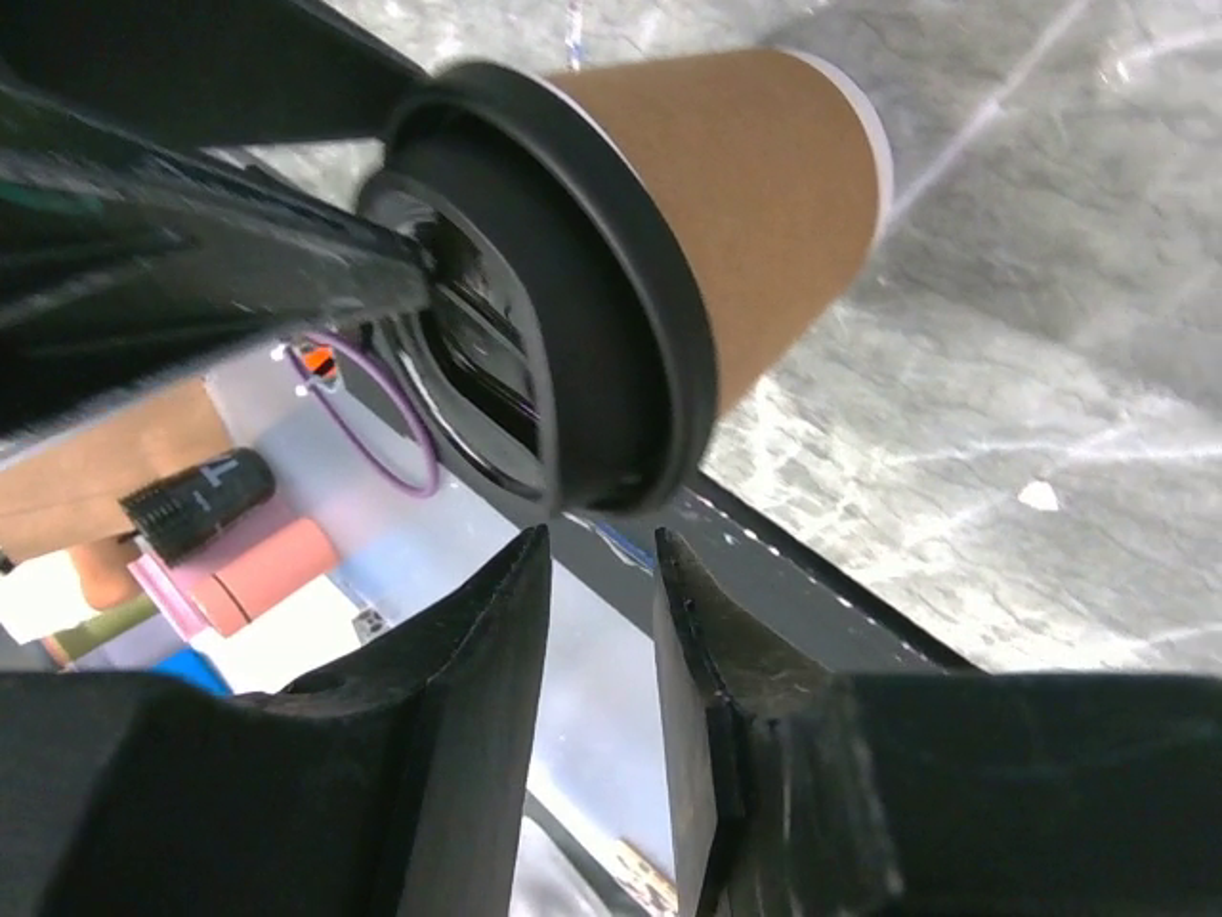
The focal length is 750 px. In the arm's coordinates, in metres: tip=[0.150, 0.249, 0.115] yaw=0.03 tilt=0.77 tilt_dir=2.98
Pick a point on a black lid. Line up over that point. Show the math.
Black lid: pixel (562, 344)
Where the gripper would land: (873, 335)
Offset right in the image: about 0.001 m
Offset up in the image: about 0.051 m
Image right, in the arm's axes = (cos(yaw), sin(yaw)) = (cos(0.03), sin(0.03)) = (1.000, 0.030)
Image up, in the arm's axes = (-sin(yaw), cos(yaw)) = (-0.030, 1.000)
Move = offset right * image right + offset up * image up = 0.001 * (1.000, 0.030) + 0.051 * (-0.030, 1.000) = (-0.001, 0.051) m
New position = tip + move = (0.150, 0.249) + (-0.001, 0.051) = (0.149, 0.300) m
Length of the move = sqrt((-0.001)^2 + 0.051^2) = 0.051 m
Lined up before moving (within 0.02 m)? 0.051 >= 0.02, so no
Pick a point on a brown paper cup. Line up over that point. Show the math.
Brown paper cup: pixel (757, 148)
Where the gripper would land: (873, 335)
Offset right in the image: about -0.007 m
Offset up in the image: about 0.063 m
Image right, in the arm's axes = (cos(yaw), sin(yaw)) = (cos(0.03), sin(0.03)) = (1.000, 0.030)
Image up, in the arm's axes = (-sin(yaw), cos(yaw)) = (-0.030, 1.000)
Move = offset right * image right + offset up * image up = -0.007 * (1.000, 0.030) + 0.063 * (-0.030, 1.000) = (-0.009, 0.063) m
New position = tip + move = (0.150, 0.249) + (-0.009, 0.063) = (0.141, 0.312) m
Length of the move = sqrt((-0.009)^2 + 0.063^2) = 0.064 m
Lined up before moving (within 0.02 m)? 0.064 >= 0.02, so no
